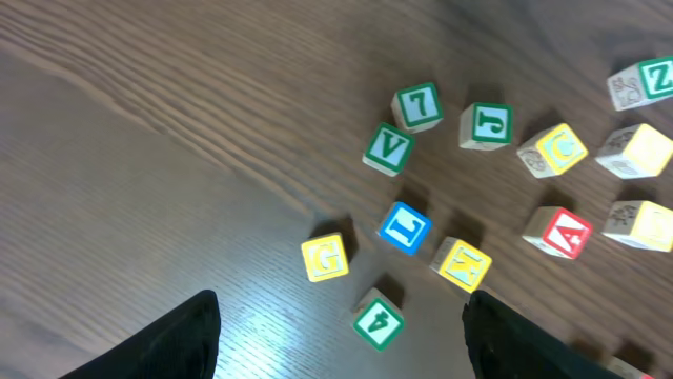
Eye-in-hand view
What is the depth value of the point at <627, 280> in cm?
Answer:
27.7
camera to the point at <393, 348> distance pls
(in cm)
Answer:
27.9
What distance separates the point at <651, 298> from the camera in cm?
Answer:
27.6
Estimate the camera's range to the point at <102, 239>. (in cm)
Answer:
29.1
